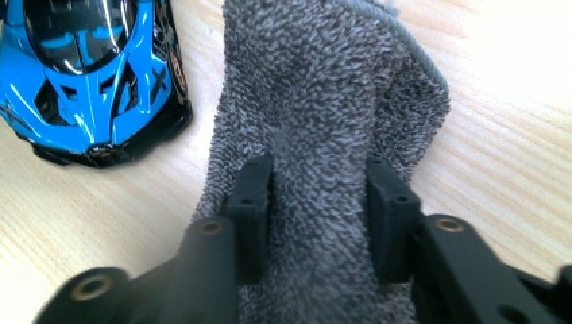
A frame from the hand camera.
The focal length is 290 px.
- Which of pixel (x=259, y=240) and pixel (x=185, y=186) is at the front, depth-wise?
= pixel (x=259, y=240)
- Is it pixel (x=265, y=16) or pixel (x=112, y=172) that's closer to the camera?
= pixel (x=265, y=16)
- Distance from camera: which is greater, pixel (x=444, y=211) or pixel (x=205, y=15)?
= pixel (x=205, y=15)
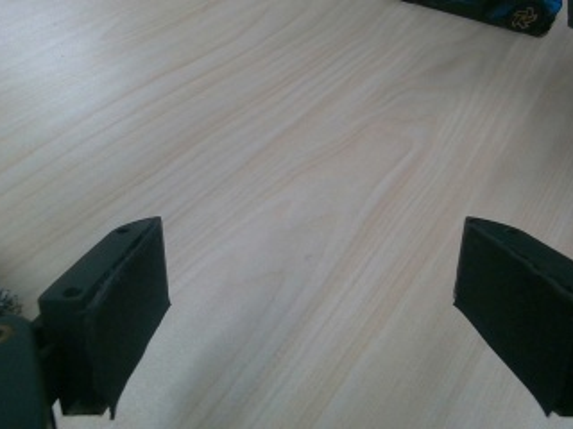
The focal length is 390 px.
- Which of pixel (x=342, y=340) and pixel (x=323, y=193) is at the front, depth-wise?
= pixel (x=342, y=340)
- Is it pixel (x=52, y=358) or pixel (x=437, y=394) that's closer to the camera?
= pixel (x=52, y=358)
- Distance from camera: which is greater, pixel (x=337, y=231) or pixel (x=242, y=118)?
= pixel (x=242, y=118)
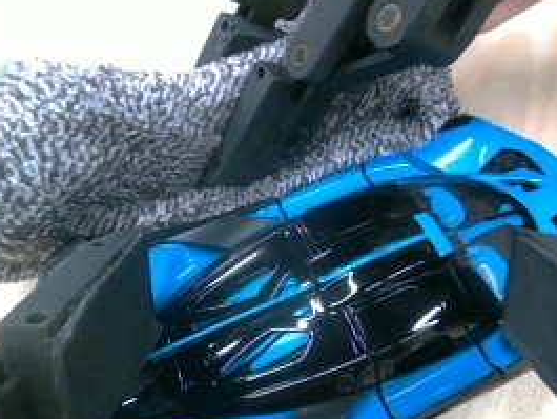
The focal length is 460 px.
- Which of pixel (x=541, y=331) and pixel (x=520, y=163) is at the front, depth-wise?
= pixel (x=541, y=331)
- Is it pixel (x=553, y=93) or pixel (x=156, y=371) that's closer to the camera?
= pixel (x=156, y=371)
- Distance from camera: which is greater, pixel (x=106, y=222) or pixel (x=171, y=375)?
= pixel (x=106, y=222)
